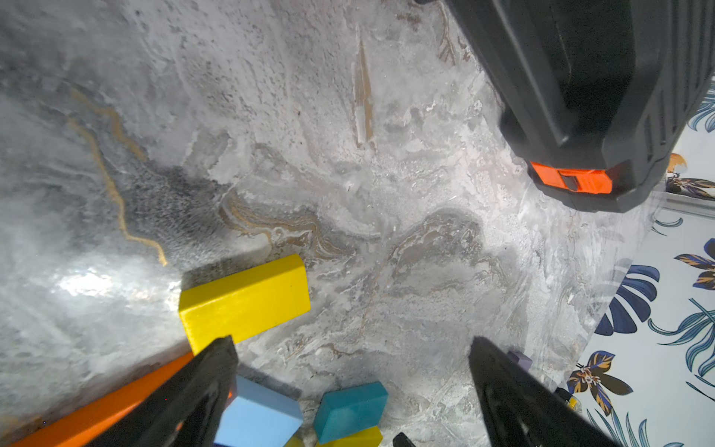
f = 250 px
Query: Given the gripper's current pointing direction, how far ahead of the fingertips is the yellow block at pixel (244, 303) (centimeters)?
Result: 3.0
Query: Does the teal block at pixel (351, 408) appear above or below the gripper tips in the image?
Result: below
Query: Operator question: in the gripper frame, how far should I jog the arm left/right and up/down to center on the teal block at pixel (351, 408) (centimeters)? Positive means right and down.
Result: [-0.1, 12.8]
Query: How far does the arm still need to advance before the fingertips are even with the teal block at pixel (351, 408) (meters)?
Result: 0.047
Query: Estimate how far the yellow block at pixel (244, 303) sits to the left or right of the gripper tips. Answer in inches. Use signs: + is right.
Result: -2.1
